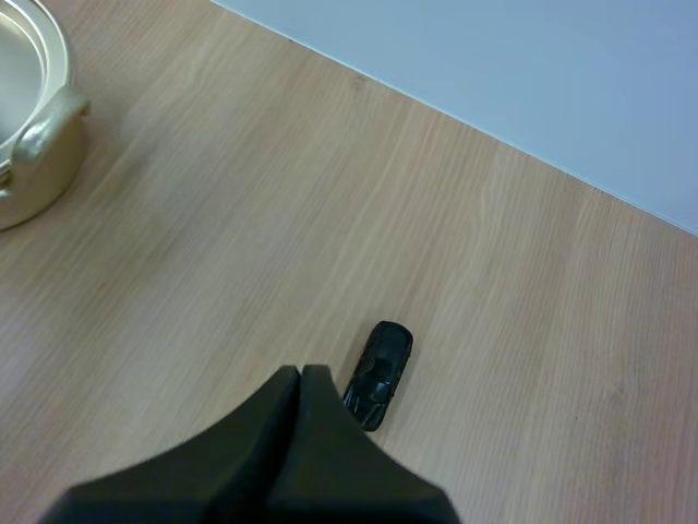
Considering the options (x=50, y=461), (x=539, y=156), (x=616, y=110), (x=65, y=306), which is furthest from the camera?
(x=539, y=156)

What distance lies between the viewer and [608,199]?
360 millimetres

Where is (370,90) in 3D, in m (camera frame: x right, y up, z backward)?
(0.016, 0.150, -0.359)

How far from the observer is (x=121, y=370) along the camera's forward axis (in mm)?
252

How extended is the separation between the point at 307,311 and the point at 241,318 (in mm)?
43

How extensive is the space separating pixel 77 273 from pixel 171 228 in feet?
0.208

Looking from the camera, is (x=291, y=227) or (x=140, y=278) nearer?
(x=140, y=278)

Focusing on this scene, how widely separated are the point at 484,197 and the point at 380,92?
126 millimetres

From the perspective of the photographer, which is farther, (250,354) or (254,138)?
(254,138)

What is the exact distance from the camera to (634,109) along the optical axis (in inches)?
11.45

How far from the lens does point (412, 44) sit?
320 millimetres

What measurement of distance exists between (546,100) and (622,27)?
0.067m

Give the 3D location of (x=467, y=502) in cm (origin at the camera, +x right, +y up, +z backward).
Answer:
(7.1, -14.5, -25.8)

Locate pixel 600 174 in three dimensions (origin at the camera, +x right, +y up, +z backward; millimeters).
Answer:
(207, 77, -349)

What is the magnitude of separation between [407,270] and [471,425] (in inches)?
4.43

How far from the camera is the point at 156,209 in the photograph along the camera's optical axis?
29.2 cm

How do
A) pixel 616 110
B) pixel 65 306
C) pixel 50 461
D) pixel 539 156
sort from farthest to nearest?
pixel 539 156 > pixel 616 110 > pixel 65 306 > pixel 50 461

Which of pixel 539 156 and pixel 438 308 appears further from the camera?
pixel 539 156

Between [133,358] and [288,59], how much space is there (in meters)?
0.265

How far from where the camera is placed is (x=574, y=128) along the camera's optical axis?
323mm

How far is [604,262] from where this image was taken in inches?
13.27

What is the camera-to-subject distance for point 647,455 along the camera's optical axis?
0.287m

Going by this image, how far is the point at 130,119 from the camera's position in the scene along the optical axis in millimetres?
312
